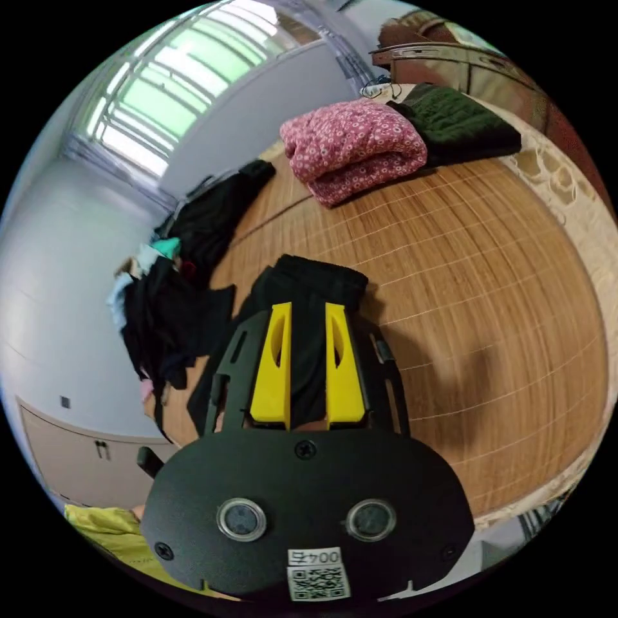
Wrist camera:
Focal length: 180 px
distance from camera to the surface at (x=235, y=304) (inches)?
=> 18.7 inches.
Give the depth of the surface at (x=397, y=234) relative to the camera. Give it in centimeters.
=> 27.7 centimeters.
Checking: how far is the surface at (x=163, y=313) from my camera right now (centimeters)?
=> 51.0 centimeters.
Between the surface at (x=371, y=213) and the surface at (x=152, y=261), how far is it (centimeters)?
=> 76.9 centimeters.
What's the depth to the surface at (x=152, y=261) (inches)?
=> 20.8 inches.
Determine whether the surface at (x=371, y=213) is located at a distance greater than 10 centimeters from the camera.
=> Yes.
